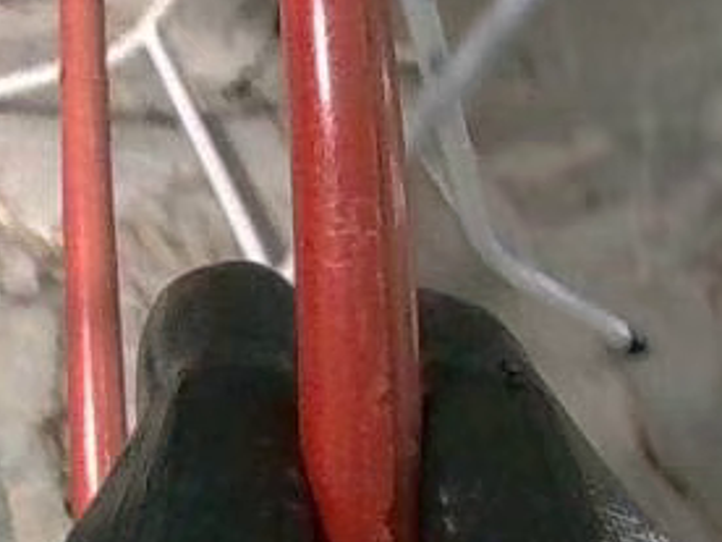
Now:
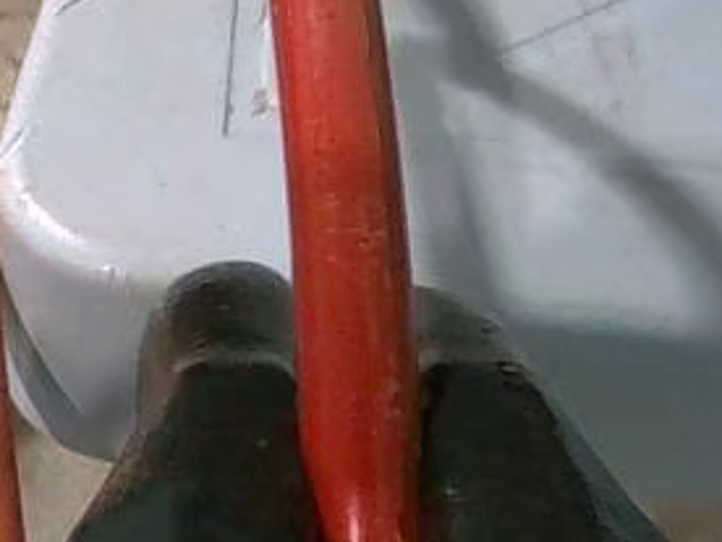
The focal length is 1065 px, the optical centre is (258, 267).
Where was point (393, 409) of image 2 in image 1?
on the gripper
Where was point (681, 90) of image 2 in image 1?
out of view
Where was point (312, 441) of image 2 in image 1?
on the gripper
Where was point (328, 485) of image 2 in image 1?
on the gripper
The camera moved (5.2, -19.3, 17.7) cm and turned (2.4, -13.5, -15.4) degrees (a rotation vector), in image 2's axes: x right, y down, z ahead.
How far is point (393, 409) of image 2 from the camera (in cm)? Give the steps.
In image 1: it moves with the camera, so can't triangulate
Estimated depth ≈ 6.4 cm
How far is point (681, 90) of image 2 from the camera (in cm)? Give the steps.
In image 1: out of view, so can't triangulate
Estimated depth ≈ 17.8 cm
